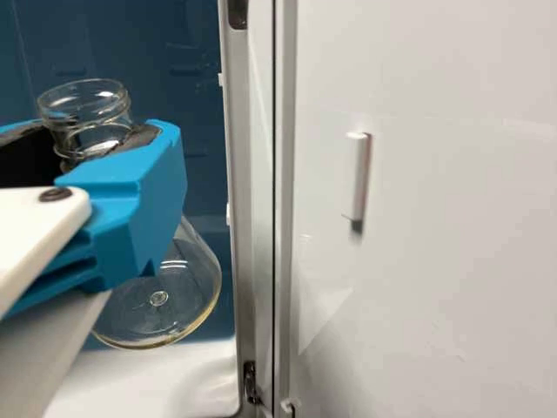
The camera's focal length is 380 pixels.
Which lies at the greater depth: pixel <444, 213> or the white floor seen at <166, 387>?
The white floor seen at <166, 387>.

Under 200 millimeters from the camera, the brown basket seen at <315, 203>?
I don't see the brown basket anywhere in the frame.

